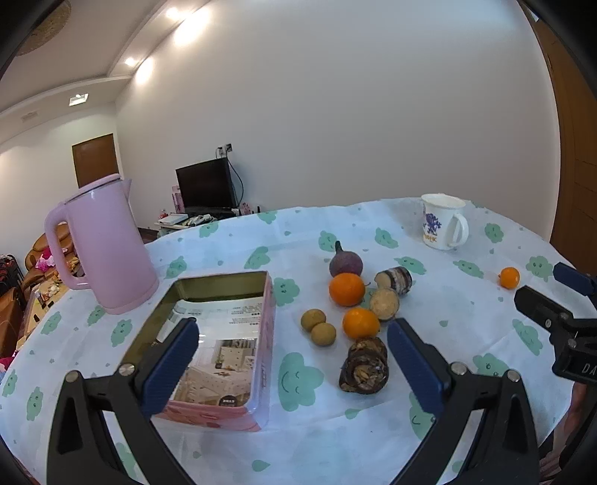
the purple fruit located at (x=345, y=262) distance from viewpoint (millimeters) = 313
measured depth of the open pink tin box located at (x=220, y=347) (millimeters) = 243
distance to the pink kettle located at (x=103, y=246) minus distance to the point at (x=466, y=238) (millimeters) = -59
